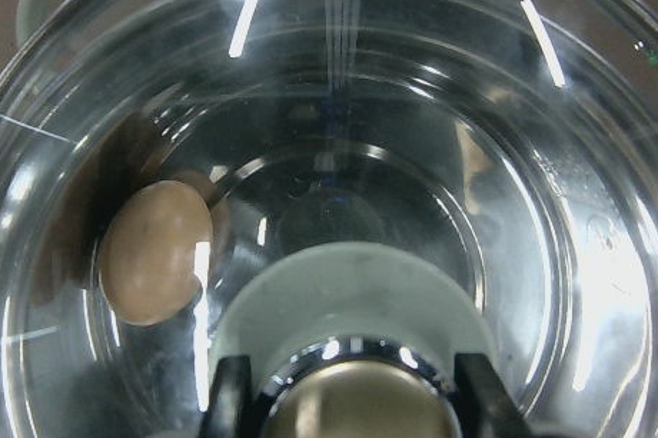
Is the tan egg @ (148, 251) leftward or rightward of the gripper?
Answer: left
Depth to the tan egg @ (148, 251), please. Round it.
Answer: I'd estimate 25 centimetres.
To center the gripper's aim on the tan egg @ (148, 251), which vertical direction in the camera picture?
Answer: Move the hand up.
